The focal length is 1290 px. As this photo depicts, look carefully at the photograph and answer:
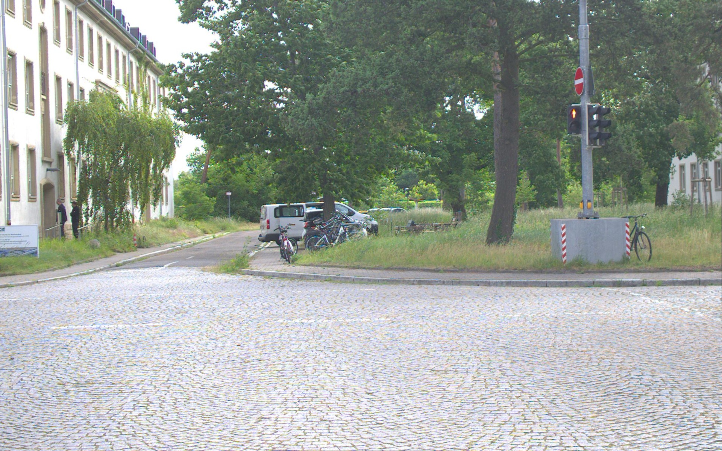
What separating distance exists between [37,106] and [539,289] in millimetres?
32803

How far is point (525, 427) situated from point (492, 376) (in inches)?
102

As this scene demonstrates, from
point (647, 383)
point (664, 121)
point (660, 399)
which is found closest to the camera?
point (660, 399)

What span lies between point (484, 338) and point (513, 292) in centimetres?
667

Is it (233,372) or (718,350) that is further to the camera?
(718,350)

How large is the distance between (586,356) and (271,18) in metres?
33.6

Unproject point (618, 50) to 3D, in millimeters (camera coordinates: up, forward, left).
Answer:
(4615, 35203, -7102)

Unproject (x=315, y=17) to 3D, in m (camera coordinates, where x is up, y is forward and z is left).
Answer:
(6.93, 44.14, 1.48)

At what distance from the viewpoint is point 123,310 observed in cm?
1940

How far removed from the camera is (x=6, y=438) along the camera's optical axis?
879cm

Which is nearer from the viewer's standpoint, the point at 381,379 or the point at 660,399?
the point at 660,399

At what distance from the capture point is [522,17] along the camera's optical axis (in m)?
30.3

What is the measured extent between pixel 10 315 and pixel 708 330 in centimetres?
1021

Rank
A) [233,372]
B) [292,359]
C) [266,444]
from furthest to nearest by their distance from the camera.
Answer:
[292,359], [233,372], [266,444]

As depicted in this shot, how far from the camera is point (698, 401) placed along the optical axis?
9.85 m

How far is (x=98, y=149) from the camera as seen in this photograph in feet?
193

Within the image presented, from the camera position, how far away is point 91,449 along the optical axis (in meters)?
8.31

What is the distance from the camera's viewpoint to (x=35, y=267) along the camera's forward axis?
35411 mm

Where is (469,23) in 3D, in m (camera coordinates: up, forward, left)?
(5.00, 32.91, -2.84)

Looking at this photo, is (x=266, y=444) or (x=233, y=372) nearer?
(x=266, y=444)

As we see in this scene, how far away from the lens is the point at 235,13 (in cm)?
5133

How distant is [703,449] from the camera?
7980 millimetres

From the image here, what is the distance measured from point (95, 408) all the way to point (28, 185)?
135 ft
